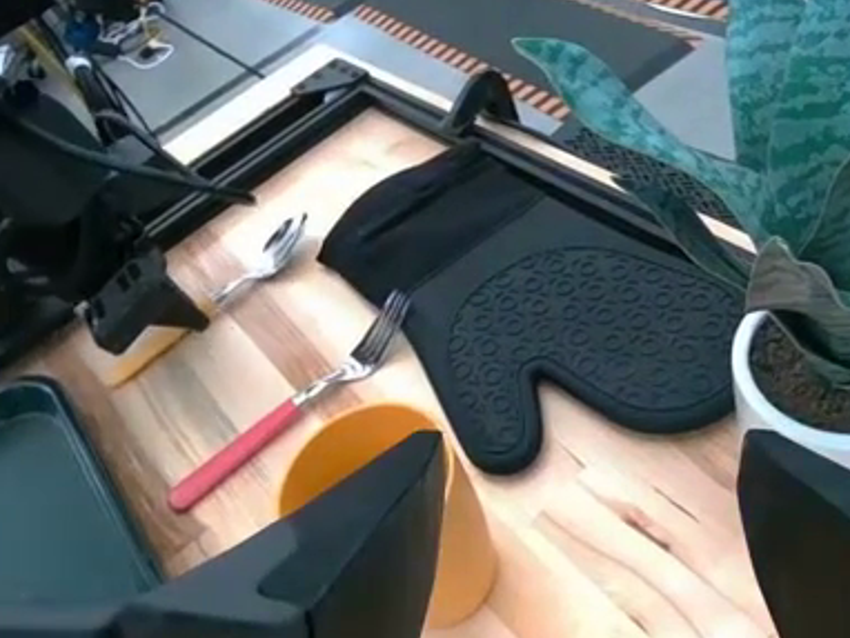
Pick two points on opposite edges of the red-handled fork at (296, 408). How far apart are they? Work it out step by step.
True span ≈ 18.5 cm
Edge pixels: (181, 511), (405, 312)
Apparent span = √((405 - 181)² + (511 - 312)²) = 300 px
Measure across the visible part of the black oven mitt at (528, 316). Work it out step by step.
True span ≈ 17.1 cm
Edge pixels: (435, 386), (643, 230)
Apparent span = √((643 - 435)² + (386 - 230)²) = 260 px
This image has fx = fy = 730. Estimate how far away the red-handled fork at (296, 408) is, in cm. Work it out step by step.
Distance from the camera = focal length · true span / apparent span = 730 · 18.5 / 300 = 45.0 cm
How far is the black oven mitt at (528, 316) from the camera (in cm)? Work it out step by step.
Distance from the camera = focal length · true span / apparent span = 730 · 17.1 / 260 = 48.0 cm
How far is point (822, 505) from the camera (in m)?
0.08
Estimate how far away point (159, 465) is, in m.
0.47
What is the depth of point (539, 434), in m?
0.40
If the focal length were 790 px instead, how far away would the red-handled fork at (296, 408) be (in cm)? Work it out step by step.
Distance from the camera = focal length · true span / apparent span = 790 · 18.5 / 300 = 48.7 cm
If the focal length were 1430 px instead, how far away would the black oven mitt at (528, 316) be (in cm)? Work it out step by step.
Distance from the camera = focal length · true span / apparent span = 1430 · 17.1 / 260 = 94.1 cm
